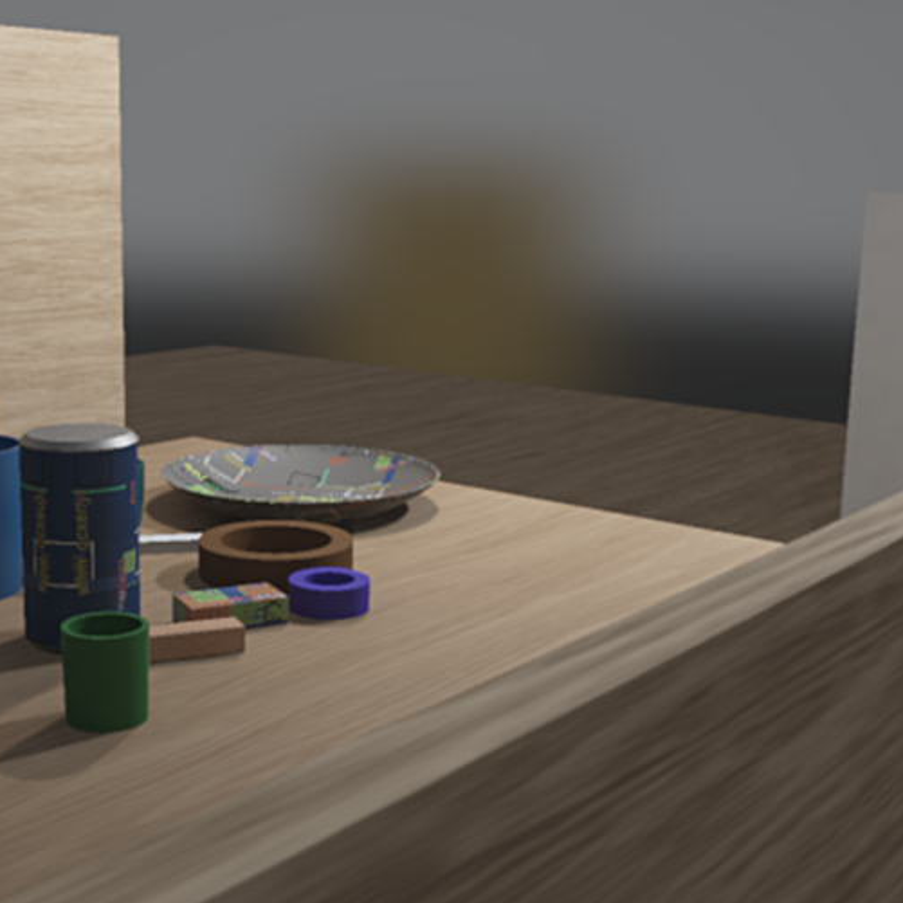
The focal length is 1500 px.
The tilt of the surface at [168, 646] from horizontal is 90 deg.
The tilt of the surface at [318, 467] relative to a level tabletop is 30 deg.
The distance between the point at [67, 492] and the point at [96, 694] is 5 in.
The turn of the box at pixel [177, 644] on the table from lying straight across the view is 26 deg.
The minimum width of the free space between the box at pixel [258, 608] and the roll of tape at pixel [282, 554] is 1 in.
